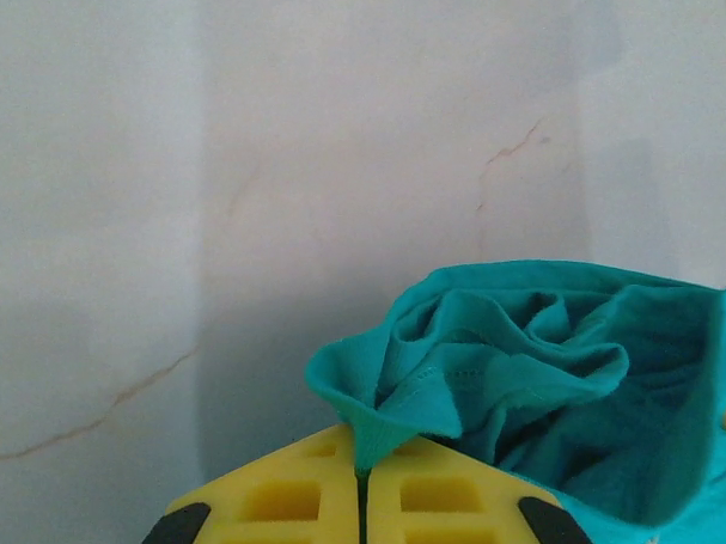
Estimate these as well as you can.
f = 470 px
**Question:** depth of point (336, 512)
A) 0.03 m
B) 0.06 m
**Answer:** B)

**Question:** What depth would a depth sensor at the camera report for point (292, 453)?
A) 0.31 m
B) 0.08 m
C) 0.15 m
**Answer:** B)

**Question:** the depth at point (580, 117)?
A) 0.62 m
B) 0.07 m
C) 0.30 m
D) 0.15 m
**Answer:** C)

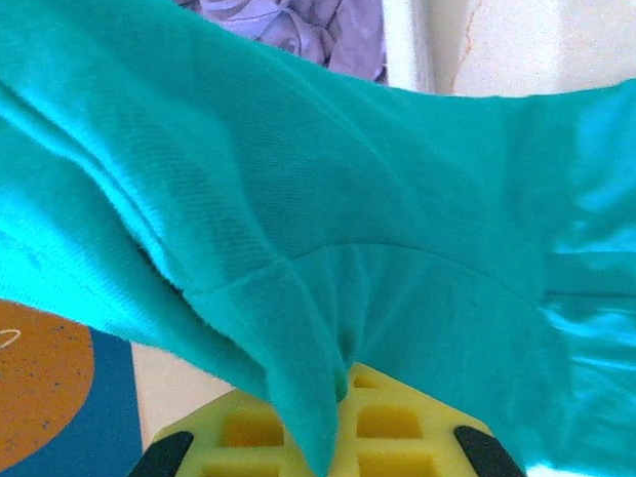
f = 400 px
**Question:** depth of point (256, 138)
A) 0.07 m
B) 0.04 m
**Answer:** A)

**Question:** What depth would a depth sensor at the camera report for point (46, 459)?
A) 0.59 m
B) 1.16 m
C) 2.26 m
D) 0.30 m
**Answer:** D)

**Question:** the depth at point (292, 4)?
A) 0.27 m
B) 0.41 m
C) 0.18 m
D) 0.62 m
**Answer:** A)

